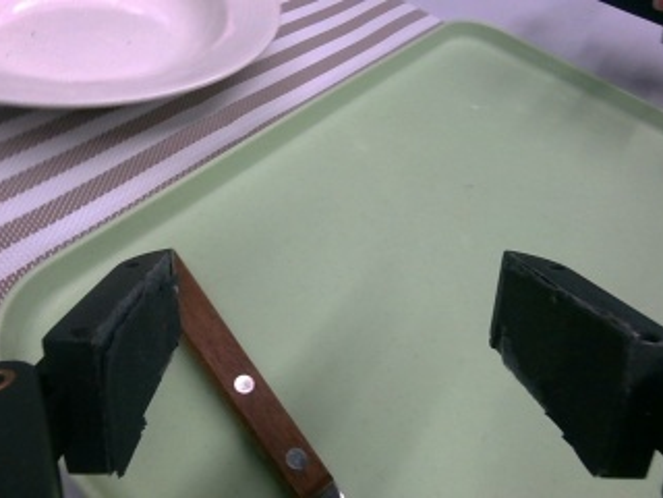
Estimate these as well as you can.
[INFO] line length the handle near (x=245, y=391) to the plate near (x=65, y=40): 22.6 centimeters
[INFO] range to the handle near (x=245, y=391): 14.2 centimeters
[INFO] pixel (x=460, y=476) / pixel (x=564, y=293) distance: 9.9 centimeters
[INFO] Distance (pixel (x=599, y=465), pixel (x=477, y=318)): 12.2 centimeters
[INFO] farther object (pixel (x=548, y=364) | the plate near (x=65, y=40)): The plate near (x=65, y=40)
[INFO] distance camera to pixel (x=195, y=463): 13.5 centimeters
